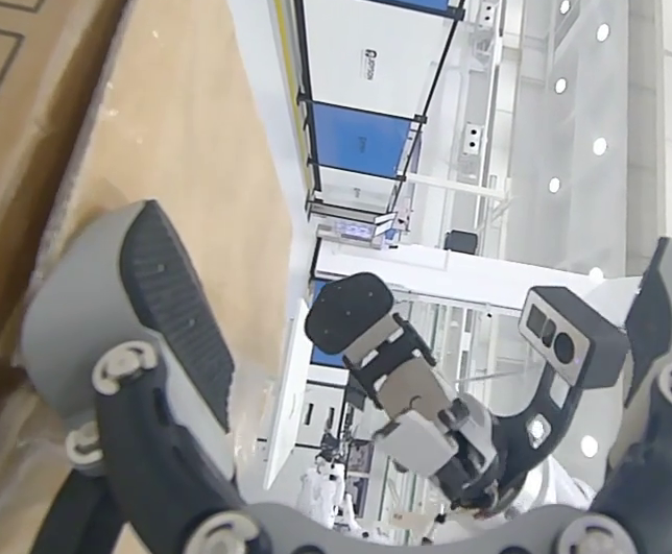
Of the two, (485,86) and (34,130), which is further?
(485,86)

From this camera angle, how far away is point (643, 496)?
60 mm

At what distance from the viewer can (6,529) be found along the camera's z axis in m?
0.098

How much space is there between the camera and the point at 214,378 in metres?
0.111

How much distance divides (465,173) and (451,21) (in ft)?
11.337

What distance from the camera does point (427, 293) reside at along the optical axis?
5.072m

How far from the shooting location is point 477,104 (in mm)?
6002

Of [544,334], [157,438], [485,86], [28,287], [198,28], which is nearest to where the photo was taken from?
[157,438]

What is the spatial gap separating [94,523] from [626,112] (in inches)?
225.60

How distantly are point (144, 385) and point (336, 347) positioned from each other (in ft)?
0.794

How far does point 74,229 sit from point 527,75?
695.9 cm

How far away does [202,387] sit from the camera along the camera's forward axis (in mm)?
100

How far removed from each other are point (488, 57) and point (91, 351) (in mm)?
6721

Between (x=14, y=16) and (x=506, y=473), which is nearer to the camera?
(x=14, y=16)

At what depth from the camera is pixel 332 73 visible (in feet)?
11.708

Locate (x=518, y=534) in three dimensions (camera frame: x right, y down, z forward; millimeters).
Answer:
(22, 31, 60)

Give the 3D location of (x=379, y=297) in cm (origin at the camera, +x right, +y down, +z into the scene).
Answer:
(2.8, 1.3, 31.6)

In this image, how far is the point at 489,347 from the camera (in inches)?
242.09

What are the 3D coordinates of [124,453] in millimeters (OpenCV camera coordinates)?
(-29, 24, 76)

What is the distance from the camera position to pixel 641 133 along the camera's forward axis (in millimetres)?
4589

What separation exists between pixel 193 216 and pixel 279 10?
320.3cm

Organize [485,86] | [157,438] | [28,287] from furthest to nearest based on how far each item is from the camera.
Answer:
[485,86] → [28,287] → [157,438]

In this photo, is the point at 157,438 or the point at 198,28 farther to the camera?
the point at 198,28
